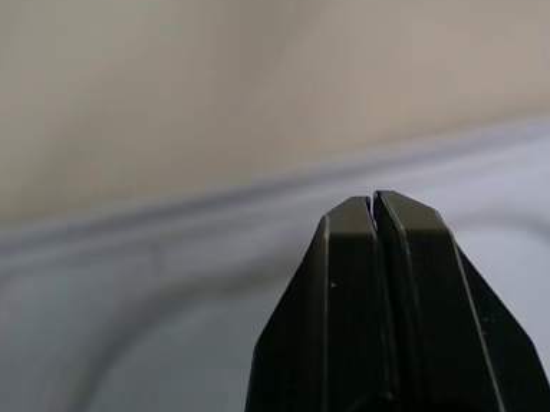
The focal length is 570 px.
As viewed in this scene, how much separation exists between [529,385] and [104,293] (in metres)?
0.083

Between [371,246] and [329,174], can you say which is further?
[329,174]

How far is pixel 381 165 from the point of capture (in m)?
0.124

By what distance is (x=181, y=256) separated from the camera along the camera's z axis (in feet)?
0.383

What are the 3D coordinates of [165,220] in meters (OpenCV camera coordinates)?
(-0.022, 0.003, 0.118)

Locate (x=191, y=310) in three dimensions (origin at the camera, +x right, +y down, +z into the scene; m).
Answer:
(-0.016, 0.020, 0.114)

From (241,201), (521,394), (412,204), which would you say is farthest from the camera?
(241,201)

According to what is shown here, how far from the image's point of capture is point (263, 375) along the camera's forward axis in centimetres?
6.4

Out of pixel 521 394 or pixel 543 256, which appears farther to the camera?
pixel 543 256

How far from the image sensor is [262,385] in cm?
6.3

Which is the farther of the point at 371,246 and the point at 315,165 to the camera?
the point at 315,165

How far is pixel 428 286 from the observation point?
0.065m

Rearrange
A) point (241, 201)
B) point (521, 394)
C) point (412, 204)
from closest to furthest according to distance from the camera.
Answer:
point (521, 394), point (412, 204), point (241, 201)

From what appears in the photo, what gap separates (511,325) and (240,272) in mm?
61

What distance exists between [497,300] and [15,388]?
0.089m

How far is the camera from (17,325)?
4.52 inches

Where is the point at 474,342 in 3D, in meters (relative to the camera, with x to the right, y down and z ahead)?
(0.021, 0.015, 0.060)

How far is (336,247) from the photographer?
2.95 inches

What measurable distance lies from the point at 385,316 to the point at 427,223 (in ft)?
0.057

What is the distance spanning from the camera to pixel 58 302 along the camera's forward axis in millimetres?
116

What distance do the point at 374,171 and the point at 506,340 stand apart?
2.59 inches

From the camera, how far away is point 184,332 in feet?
0.372

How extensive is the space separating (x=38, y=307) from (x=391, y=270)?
7.6 centimetres
